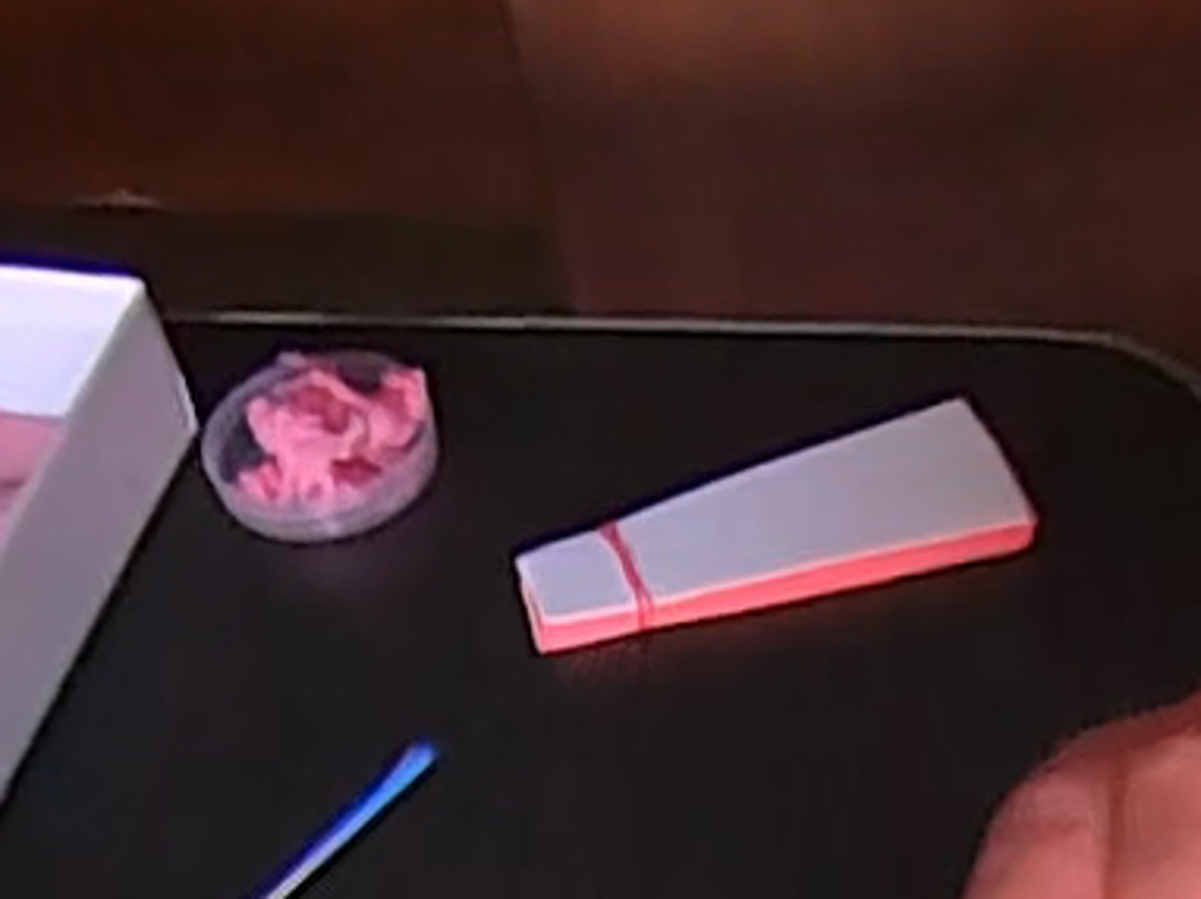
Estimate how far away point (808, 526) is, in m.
0.43
